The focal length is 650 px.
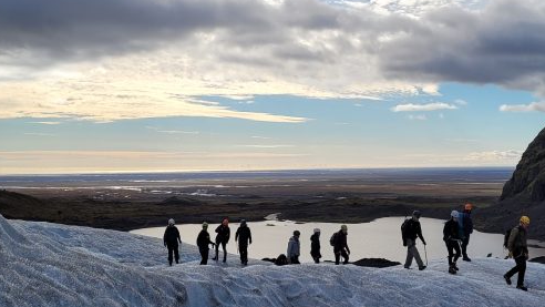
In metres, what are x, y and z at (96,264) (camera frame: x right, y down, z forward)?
(-3.62, 2.34, 14.14)

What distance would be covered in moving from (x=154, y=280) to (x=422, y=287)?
8934mm

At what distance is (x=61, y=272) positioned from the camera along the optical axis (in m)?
12.8

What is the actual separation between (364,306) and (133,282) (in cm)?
653

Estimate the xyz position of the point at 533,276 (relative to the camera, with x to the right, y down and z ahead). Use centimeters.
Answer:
(1198, 567, 2839)

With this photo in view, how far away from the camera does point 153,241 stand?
4372 centimetres

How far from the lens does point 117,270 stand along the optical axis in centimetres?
1415

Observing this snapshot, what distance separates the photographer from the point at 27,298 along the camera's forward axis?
1117 cm

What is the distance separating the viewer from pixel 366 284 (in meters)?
18.7

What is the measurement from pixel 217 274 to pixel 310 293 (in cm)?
257

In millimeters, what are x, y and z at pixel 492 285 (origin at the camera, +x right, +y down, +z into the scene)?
(7964, 4791, 22556)

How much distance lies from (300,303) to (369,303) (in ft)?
6.94

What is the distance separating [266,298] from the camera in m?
16.2

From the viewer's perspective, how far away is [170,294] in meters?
14.4

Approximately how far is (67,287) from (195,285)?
354 cm

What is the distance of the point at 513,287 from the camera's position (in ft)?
77.1

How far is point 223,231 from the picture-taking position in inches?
1339
